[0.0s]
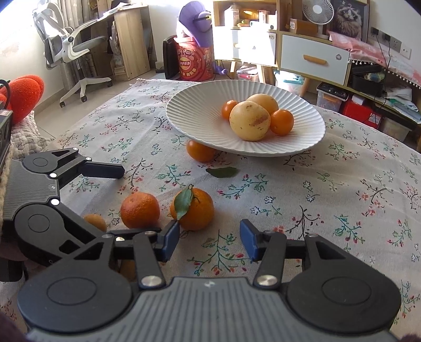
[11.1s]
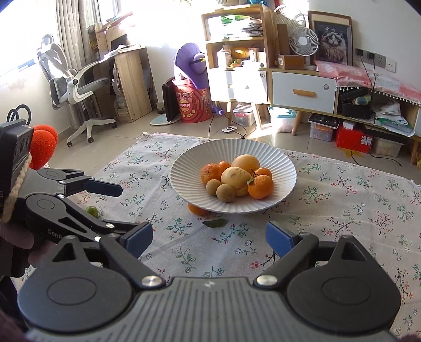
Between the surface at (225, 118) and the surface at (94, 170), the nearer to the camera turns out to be the surface at (94, 170).
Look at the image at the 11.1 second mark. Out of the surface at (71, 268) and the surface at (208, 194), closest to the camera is the surface at (71, 268).
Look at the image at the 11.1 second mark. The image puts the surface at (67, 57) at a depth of fifty-six inches.
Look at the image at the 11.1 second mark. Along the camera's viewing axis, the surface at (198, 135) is fifty inches out.
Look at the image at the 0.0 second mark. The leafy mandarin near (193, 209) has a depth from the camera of six inches.
